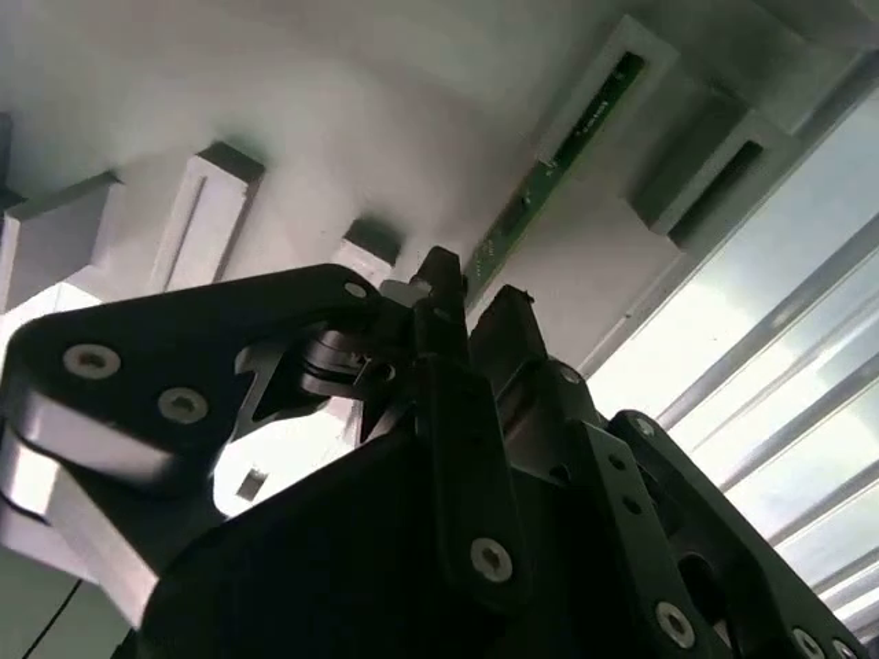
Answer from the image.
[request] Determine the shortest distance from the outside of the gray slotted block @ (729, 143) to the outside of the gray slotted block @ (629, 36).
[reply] 0.8 inches
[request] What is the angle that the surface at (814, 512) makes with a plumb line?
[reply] 90°
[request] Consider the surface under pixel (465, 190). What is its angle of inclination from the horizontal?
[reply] 0°
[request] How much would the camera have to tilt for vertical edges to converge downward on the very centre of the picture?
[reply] 30°
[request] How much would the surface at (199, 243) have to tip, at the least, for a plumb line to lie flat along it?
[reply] 84°
